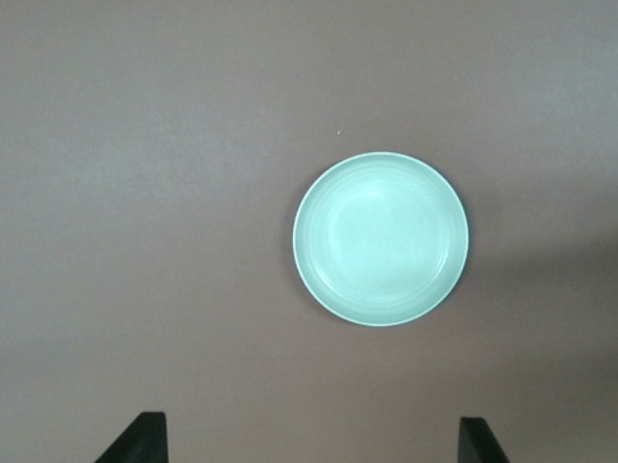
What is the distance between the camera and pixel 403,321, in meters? 0.523
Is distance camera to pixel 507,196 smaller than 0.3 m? No
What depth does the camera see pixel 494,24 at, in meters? 0.502
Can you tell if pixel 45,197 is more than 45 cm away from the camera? Yes
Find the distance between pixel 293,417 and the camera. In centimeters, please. 56.4
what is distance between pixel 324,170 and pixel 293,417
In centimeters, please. 28.3
